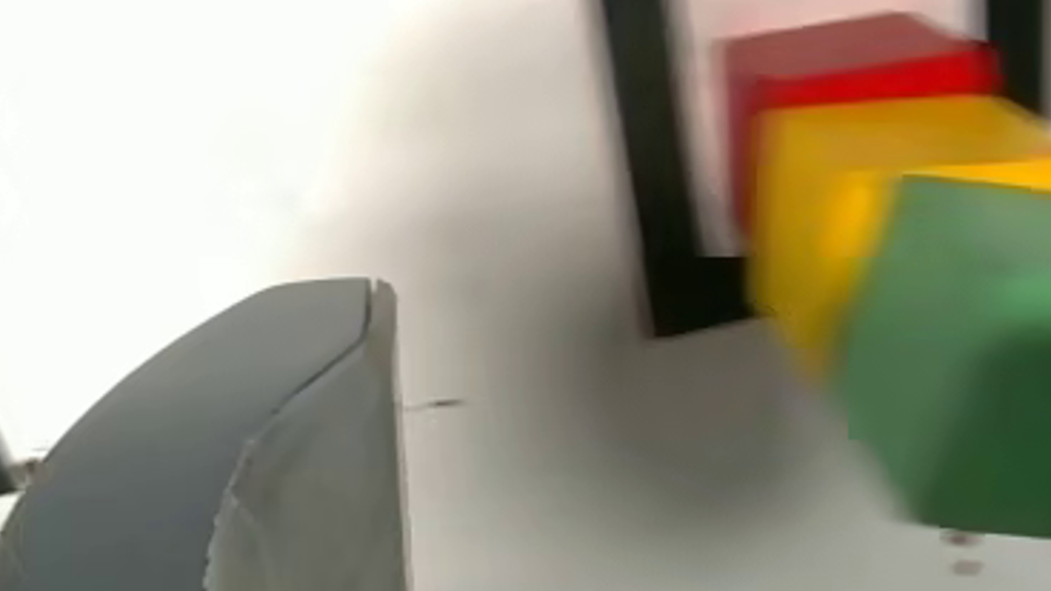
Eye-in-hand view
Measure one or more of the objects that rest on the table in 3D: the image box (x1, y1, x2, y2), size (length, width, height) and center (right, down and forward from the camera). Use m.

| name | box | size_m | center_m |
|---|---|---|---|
| red cube | [720, 11, 1000, 248] | [0.054, 0.028, 0.040] | [0.056, -0.042, 0.240] |

